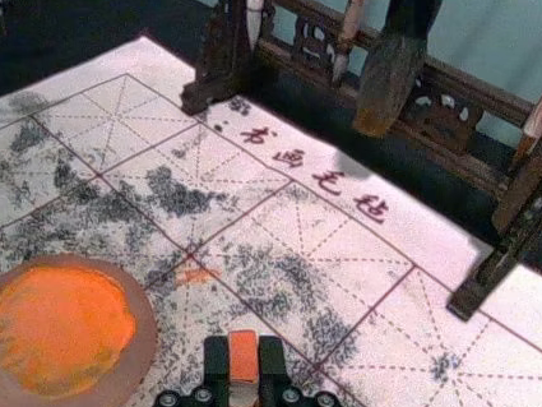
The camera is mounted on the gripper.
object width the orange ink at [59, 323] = 6.7 centimeters
